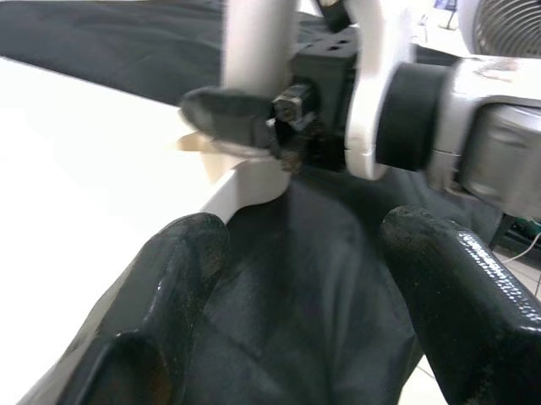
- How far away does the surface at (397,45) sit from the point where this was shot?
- 12.6 centimeters, roughly.
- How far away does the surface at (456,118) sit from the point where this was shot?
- 11.9 centimeters, roughly.
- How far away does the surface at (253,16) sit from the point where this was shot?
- 15.2 centimeters, roughly.
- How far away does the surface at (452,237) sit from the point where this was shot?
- 7.1 centimeters, roughly.
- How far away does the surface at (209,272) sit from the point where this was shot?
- 8.6 centimeters, roughly.
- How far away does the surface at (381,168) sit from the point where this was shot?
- 15.0 centimeters, roughly.
